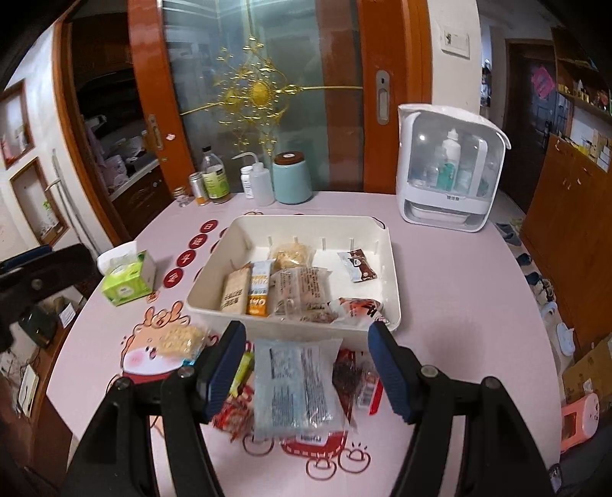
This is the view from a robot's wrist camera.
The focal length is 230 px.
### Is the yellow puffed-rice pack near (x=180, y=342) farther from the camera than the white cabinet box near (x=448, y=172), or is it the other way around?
The white cabinet box.

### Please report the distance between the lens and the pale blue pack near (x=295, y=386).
269 millimeters.

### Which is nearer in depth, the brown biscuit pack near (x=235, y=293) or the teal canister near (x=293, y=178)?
The brown biscuit pack.

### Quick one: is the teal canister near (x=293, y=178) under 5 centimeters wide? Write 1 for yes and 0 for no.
0

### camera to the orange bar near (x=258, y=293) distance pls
398 millimeters.

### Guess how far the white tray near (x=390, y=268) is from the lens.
359 millimeters.

